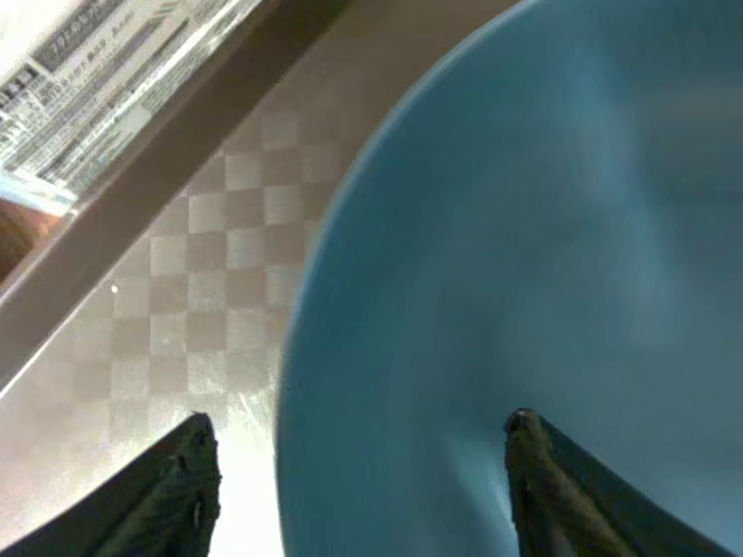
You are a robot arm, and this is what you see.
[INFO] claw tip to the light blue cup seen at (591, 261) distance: 8.6 cm.
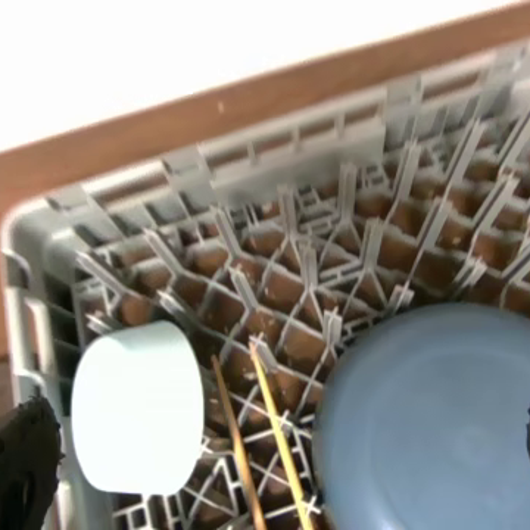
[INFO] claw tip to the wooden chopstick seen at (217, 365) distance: 30.3 cm.
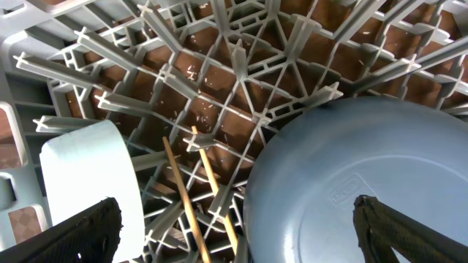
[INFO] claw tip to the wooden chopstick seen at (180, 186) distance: 15.5 cm.
